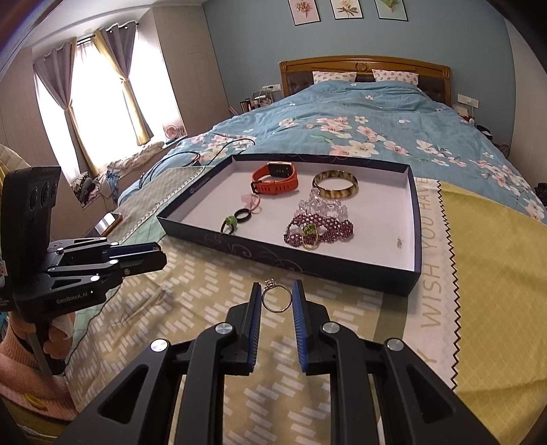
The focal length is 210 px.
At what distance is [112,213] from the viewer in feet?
1.201

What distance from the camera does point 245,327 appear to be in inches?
3.11

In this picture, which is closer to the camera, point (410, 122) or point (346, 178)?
point (346, 178)

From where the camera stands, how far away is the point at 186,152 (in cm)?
89.5

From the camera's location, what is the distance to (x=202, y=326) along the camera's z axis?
0.156 m

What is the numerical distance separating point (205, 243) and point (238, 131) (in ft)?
3.267

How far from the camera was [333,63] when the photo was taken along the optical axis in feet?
5.299

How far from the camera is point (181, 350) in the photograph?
6.8 centimetres

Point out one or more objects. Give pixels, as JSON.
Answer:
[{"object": "thin silver ring", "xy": [276, 298]}]

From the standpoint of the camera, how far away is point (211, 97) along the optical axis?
2365mm

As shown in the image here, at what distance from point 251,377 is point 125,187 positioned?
2.214 m

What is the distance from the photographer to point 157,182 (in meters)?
0.448

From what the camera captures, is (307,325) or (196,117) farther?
(196,117)

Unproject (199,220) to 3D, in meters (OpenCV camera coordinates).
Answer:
(-0.100, -0.003, 0.276)

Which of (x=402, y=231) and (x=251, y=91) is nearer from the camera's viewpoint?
(x=402, y=231)

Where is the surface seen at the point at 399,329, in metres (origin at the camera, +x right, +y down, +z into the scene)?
(0.093, 0.076, 0.120)

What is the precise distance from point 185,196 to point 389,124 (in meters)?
0.896

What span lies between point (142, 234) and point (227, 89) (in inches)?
114.95
